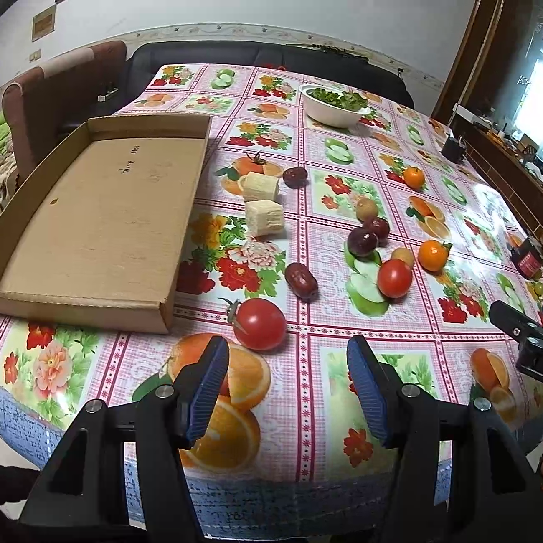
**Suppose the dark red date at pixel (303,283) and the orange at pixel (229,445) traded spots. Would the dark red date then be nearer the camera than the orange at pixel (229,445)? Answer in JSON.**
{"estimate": "yes"}

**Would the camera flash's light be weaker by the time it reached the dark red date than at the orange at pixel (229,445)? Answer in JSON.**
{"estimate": "yes"}

